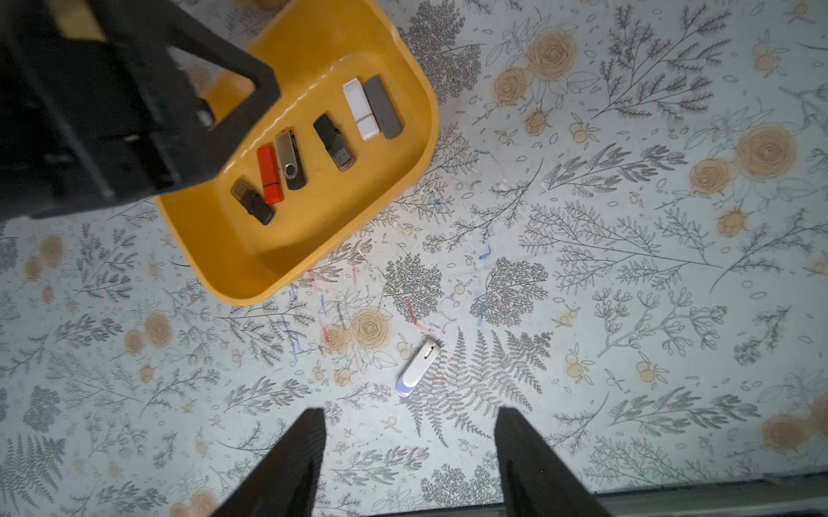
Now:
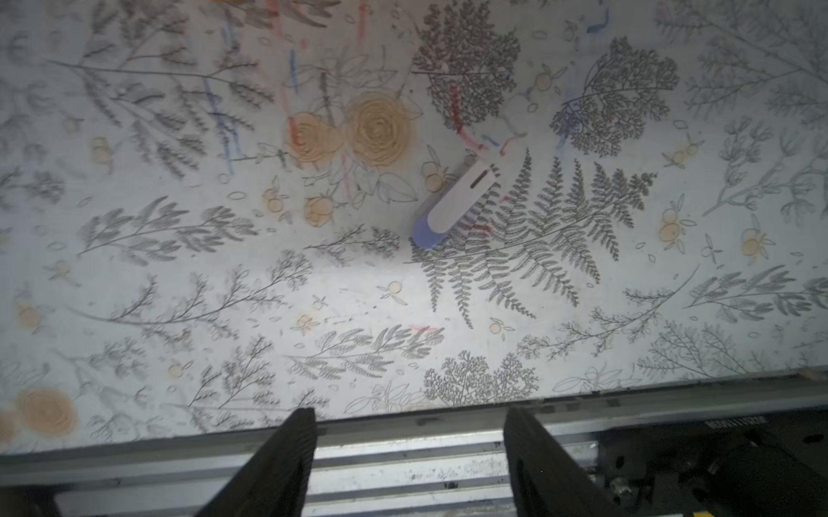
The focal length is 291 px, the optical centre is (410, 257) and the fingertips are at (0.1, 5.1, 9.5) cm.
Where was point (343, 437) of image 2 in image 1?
out of view
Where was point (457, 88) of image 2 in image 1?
[410, 300]
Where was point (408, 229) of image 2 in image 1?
[394, 383]
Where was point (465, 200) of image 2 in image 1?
[423, 364]
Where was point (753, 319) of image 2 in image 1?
[675, 432]
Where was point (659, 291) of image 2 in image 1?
[582, 413]
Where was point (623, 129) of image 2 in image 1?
[519, 308]
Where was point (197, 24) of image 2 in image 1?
[278, 291]
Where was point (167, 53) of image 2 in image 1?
[265, 305]
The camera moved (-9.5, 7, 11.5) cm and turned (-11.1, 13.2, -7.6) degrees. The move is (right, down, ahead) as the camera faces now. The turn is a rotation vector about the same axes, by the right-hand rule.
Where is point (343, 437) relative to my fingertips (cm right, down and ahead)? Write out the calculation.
Match in image 1: out of view, so can't triangulate
Depth by eye ≈ 21.3 cm
Right of the camera ≈ -4.9 cm
Down from the camera ≈ 12.3 cm
From the fingertips = (right, down, depth) − fingertips = (-4.9, 12.3, 21.3) − (0.1, 5.1, 9.5) = (-5.0, 7.2, 11.8) cm
Between the fingers? no
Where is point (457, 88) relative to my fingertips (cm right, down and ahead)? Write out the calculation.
Match in image 1: (410, 300)
Lens distortion: small, but non-square pixels can throw off triangulation
Depth by eye ≈ 16.7 cm
Right of the camera ≈ 2.7 cm
Down from the camera ≈ -9.1 cm
From the fingertips = (right, down, depth) − fingertips = (2.7, -9.1, 16.7) − (0.1, 5.1, 9.5) = (2.6, -14.2, 7.2) cm
Between the fingers? no
